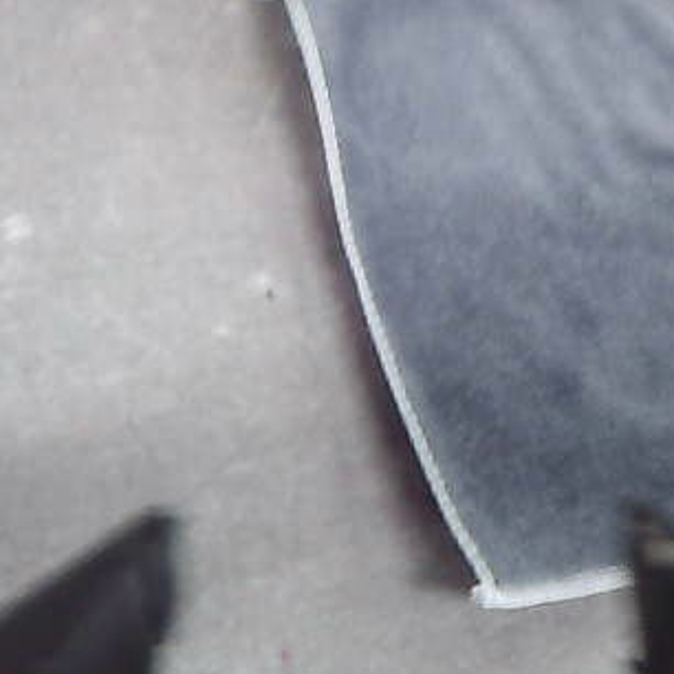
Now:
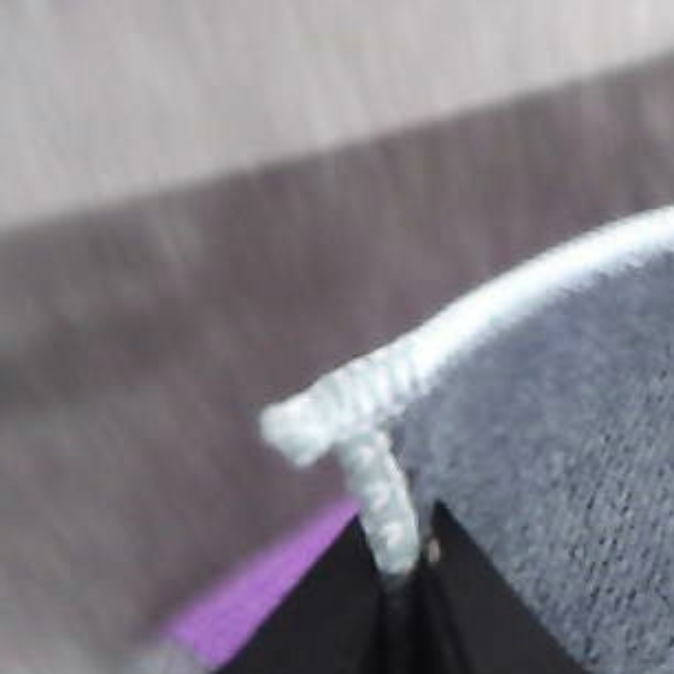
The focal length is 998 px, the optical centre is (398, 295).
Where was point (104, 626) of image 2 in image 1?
[333, 316]
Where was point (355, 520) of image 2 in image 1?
on the gripper
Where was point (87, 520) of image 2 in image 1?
[329, 272]
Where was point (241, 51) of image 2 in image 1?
[416, 94]
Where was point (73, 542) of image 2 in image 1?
[322, 279]
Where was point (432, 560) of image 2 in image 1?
on the gripper
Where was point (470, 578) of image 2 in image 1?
on the gripper
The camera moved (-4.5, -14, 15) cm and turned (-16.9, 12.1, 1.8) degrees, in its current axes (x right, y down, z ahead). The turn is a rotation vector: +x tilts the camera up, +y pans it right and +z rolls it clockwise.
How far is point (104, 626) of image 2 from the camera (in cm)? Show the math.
Match in image 1: (333, 316)
Lens distortion: small
Without the rotation = (333, 316) rotated by (16.9, -12.1, -1.8) degrees = (102, 14)
Disparity in y = 14 - 626 = -612 px
Pixels from centre = 14 - 295 = -281 px
Depth = (focal length * move down - pixels from centre * move ahead) / disparity = (998 * (-14) - (-281) * 15) / (-612) = (-13972 - (-4215)) / (-612) = -9757 / (-612) = 15.9 cm
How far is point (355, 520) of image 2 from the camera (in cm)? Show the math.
Match in image 1: it moves with the camera, so can't triangulate
Depth by eye ≈ 11.7 cm
